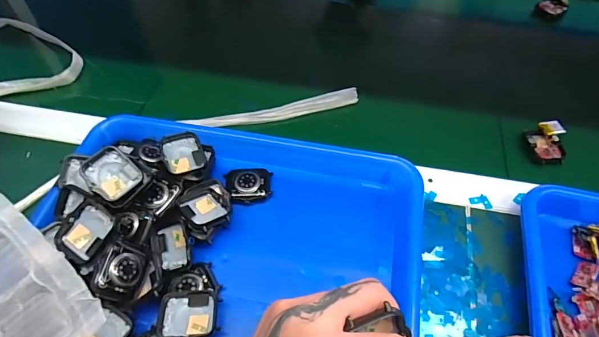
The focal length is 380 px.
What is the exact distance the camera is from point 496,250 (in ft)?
1.124

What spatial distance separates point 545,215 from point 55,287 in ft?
1.380

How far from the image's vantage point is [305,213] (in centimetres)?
37.0

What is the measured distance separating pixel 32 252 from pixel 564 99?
4.722 feet

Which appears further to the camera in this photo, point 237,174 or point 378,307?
point 237,174

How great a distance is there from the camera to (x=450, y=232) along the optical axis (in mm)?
352

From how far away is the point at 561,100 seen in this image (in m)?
1.213

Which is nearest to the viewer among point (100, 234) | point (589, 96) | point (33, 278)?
point (33, 278)

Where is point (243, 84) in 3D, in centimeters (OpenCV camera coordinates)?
(-31.3, -46.7, 214.6)

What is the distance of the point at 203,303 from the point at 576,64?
4.415 feet

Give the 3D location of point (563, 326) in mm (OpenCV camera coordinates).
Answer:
(201, 120, 271)

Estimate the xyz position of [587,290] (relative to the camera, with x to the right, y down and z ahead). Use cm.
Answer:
(23.4, 9.9, 29.1)

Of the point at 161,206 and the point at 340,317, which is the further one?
the point at 161,206

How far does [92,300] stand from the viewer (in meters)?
0.270

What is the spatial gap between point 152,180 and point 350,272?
0.643 ft

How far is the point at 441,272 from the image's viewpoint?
12.90 inches

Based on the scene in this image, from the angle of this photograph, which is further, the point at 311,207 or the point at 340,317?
the point at 311,207

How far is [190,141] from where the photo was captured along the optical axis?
1.250ft

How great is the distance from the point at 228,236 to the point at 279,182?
76 mm

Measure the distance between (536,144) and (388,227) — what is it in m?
0.206

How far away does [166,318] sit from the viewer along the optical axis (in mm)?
290

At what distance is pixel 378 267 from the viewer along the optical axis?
0.330m

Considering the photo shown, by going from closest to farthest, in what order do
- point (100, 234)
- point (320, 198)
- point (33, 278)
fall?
point (33, 278) → point (100, 234) → point (320, 198)
